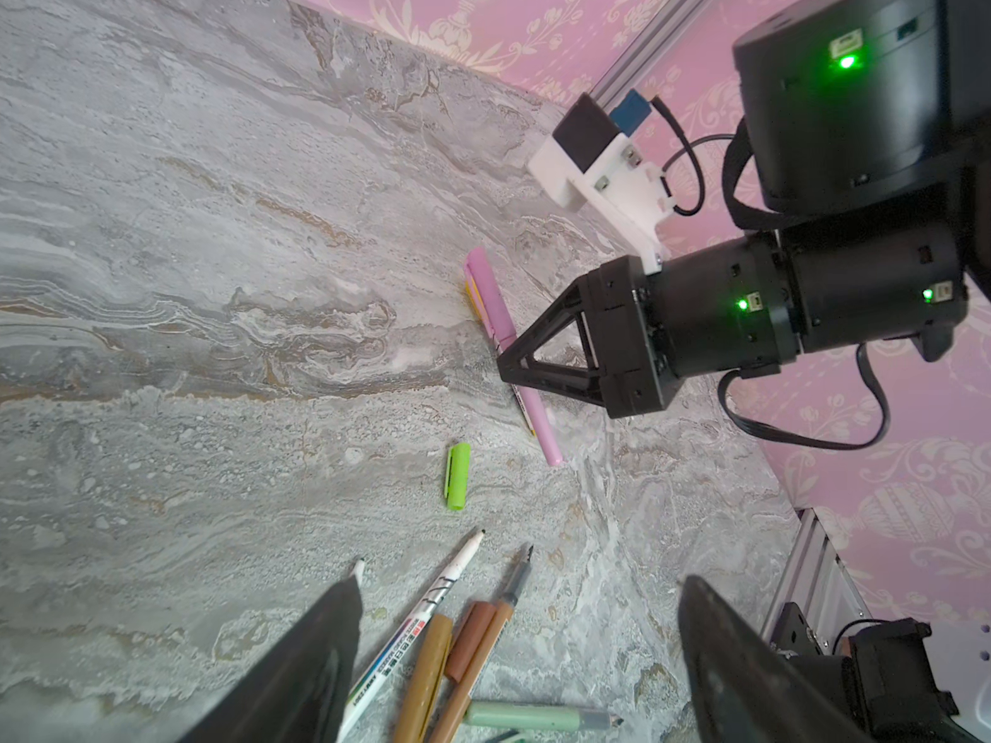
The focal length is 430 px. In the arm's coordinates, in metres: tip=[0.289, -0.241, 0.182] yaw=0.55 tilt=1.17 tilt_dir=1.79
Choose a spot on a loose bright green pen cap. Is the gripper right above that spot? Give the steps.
Loose bright green pen cap: pixel (457, 477)
Where the gripper would land: (297, 639)
Error right in the image: about 0.075 m
Error up in the image: about 0.089 m
Image right, in the arm's axes = (cos(yaw), sin(yaw)) = (cos(0.55), sin(0.55)) = (0.853, 0.523)
Image up, in the arm's axes = (-sin(yaw), cos(yaw)) = (-0.523, 0.853)
Move = error right * image right + error up * image up = 0.075 * (0.853, 0.523) + 0.089 * (-0.523, 0.853) = (0.017, 0.115) m
Goal = tip + move = (0.289, -0.241) + (0.017, 0.115) = (0.306, -0.126) m
Length of the move = sqrt(0.017^2 + 0.115^2) = 0.116 m
Lined up (within 0.02 m)? 0.116 >= 0.02, so no
